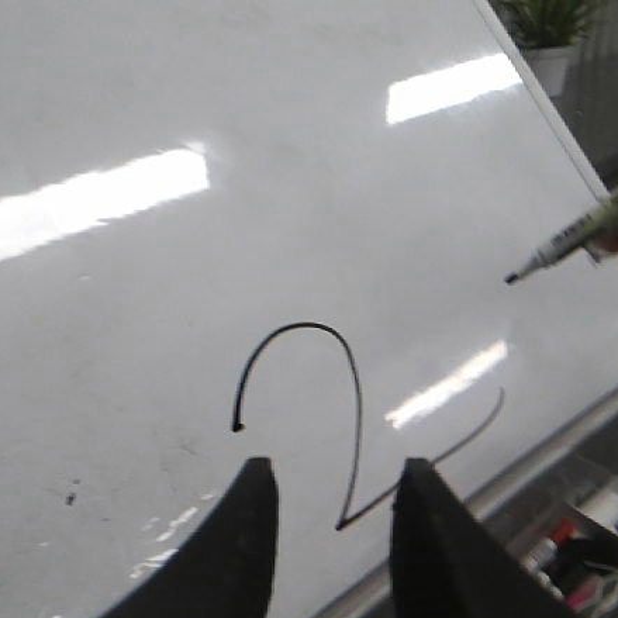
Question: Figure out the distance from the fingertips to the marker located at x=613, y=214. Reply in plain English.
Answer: About 30.0 centimetres.

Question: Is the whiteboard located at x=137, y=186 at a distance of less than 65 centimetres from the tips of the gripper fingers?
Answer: Yes

